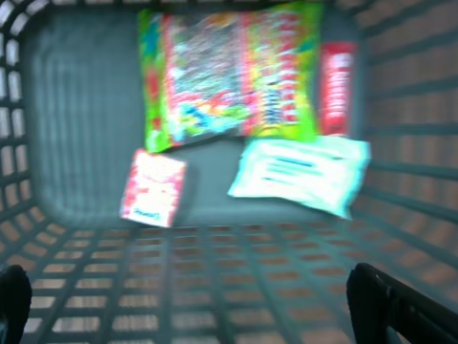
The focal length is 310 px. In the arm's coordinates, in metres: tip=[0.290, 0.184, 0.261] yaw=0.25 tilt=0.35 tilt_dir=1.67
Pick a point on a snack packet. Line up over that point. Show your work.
Snack packet: at (153, 192)
Going straight down, the gripper lands at: (178, 182)
Gap right in the picture ≈ -0.025 m
Gap up in the picture ≈ -0.010 m
Picture right, in the arm's axes = (cos(yaw), sin(yaw)) = (cos(0.25), sin(0.25)) = (0.969, 0.247)
Picture up, in the arm's axes = (-sin(yaw), cos(yaw)) = (-0.247, 0.969)
Move = gap right · picture right + gap up · picture up = -0.025 · (0.969, 0.247) + (-0.010) · (-0.247, 0.969) = (-0.022, -0.016) m
New position = tip + move = (0.290, 0.184) + (-0.022, -0.016) = (0.268, 0.168) m
Distance to move = √((-0.022)² + (-0.016)²) = 0.027 m
Already lined up (within 0.02 m)? 0.027 ≥ 0.02, so no
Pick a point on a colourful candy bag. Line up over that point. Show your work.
Colourful candy bag: at (226, 61)
Going straight down, the gripper lands at: (178, 182)
Gap right in the picture ≈ 0.045 m
Gap up in the picture ≈ 0.117 m
Picture right, in the arm's axes = (cos(yaw), sin(yaw)) = (cos(0.25), sin(0.25)) = (0.969, 0.247)
Picture up, in the arm's axes = (-sin(yaw), cos(yaw)) = (-0.247, 0.969)
Move = gap right · picture right + gap up · picture up = 0.045 · (0.969, 0.247) + 0.117 · (-0.247, 0.969) = (0.015, 0.124) m
New position = tip + move = (0.290, 0.184) + (0.015, 0.124) = (0.305, 0.308) m
Distance to move = √(0.015² + 0.124²) = 0.125 m
Already lined up (within 0.02 m)? 0.125 ≥ 0.02, so no
